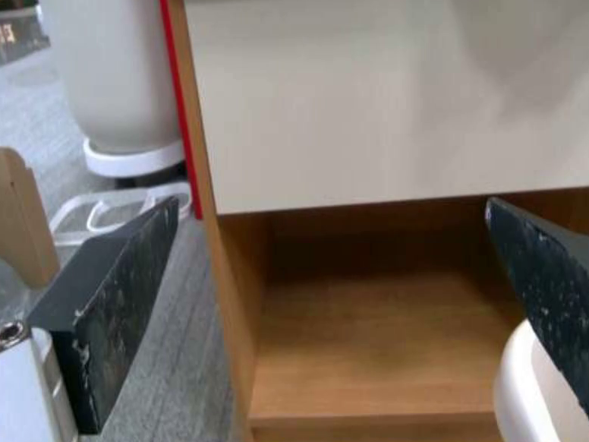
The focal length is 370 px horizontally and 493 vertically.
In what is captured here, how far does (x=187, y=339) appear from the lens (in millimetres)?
638

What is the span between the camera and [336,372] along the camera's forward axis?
18.50 inches

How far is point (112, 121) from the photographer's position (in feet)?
3.01

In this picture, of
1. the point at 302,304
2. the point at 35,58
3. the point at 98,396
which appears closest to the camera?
the point at 98,396

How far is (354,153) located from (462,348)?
29.3 centimetres

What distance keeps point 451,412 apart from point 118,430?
0.44m

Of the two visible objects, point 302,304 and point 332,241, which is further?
point 332,241

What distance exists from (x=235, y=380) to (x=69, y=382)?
356 millimetres

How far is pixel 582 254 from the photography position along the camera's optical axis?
8.6 cm

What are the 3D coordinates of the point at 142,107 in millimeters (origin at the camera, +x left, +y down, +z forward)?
(376, -211, 914)

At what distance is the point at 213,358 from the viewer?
0.60 metres

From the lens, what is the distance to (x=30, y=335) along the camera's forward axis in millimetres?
71

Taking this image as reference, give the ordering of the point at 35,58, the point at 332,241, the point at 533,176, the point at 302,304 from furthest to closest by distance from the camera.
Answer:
the point at 35,58
the point at 332,241
the point at 302,304
the point at 533,176

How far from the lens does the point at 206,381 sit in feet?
1.88

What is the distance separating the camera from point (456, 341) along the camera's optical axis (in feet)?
1.59

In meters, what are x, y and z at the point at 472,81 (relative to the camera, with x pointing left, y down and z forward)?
(-0.132, -0.078, 0.271)

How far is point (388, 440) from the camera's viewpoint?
44.6 centimetres

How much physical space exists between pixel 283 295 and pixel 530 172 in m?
0.36

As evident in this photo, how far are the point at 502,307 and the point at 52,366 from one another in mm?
565

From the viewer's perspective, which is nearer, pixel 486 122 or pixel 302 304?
pixel 486 122

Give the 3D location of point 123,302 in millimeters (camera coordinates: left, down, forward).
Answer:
(41, 15, 90)

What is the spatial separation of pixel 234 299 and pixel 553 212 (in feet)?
1.27

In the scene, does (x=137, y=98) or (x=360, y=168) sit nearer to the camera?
(x=360, y=168)
